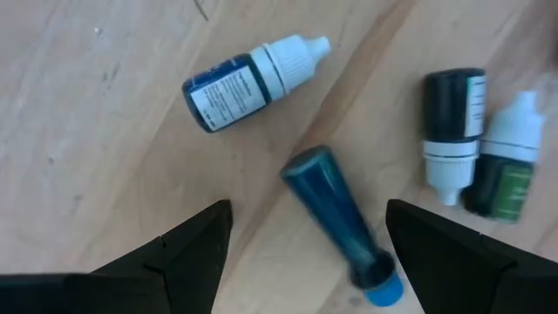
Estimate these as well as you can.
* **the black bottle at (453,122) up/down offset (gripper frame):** up by 3.5 centimetres
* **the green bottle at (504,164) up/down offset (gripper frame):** up by 2.0 centimetres
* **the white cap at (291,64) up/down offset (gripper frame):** up by 5.3 centimetres
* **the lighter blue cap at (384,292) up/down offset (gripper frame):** down by 2.9 centimetres
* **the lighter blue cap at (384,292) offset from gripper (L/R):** right by 3.0 centimetres
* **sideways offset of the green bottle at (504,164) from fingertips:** right by 6.9 centimetres
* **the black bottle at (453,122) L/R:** right
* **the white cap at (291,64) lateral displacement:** left by 0.7 centimetres
